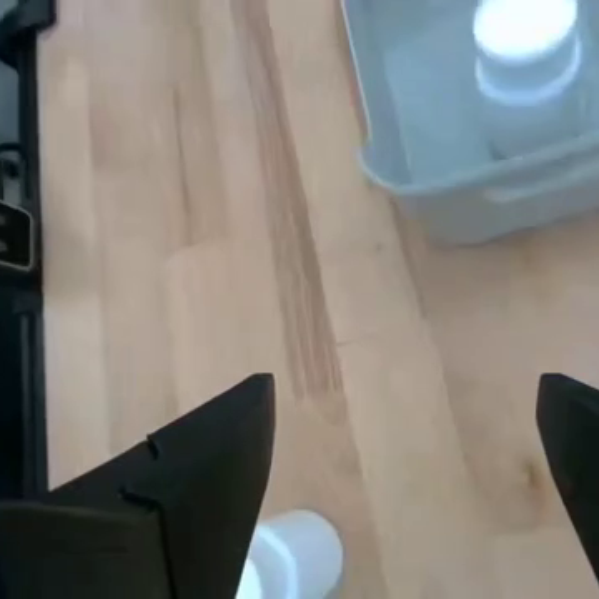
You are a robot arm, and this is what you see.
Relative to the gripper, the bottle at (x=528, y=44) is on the right.
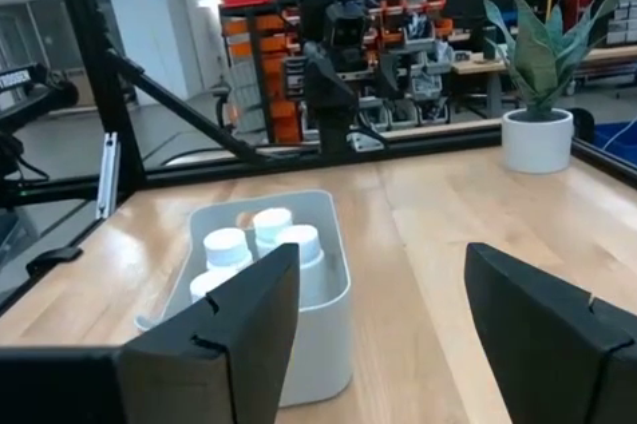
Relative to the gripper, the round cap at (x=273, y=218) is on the left.
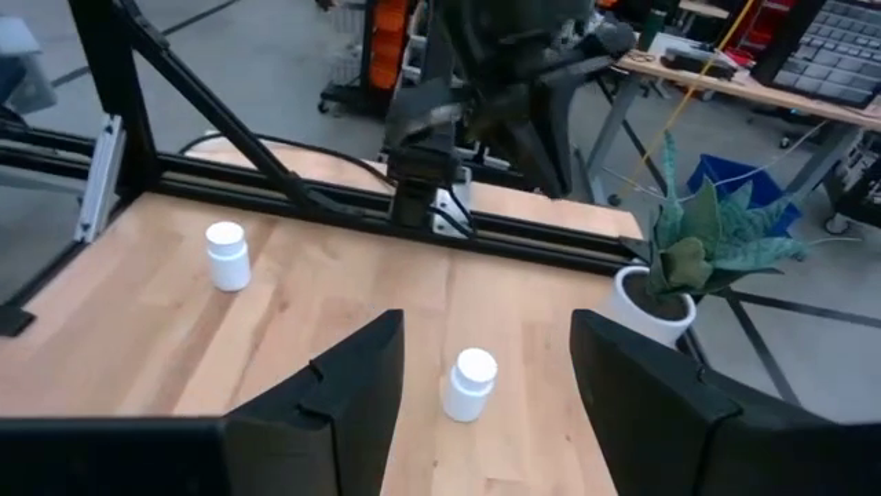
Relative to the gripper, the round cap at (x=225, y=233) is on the left.
